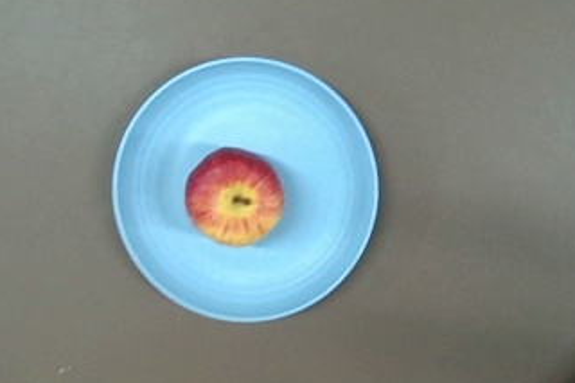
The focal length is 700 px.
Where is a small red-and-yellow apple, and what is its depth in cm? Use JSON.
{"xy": [234, 193], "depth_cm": 48.1}
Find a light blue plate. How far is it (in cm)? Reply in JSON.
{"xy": [270, 108], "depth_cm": 53.2}
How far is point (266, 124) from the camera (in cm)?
53.5
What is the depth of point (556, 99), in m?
0.537
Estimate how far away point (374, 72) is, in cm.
53.3
